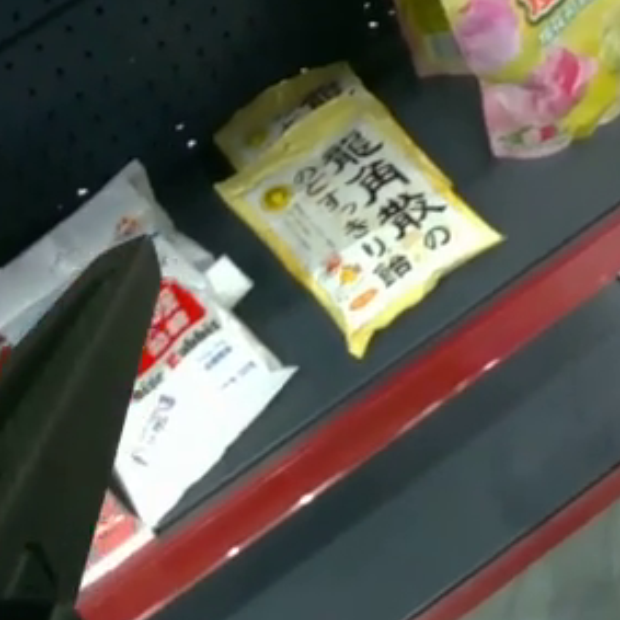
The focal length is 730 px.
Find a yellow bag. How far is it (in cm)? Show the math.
Position in the image: (347, 200)
Edges: (290, 269), (427, 156)
Span in pixels = √((427 - 290)² + (269 - 156)²) = 178 px
Actual span ≈ 13.3 cm
Depth = focal length · actual span / span in pixels = 730 · 13.3 / 178 = 54.5 cm
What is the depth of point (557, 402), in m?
0.85
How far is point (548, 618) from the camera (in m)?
0.86
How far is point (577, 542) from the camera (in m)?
0.89
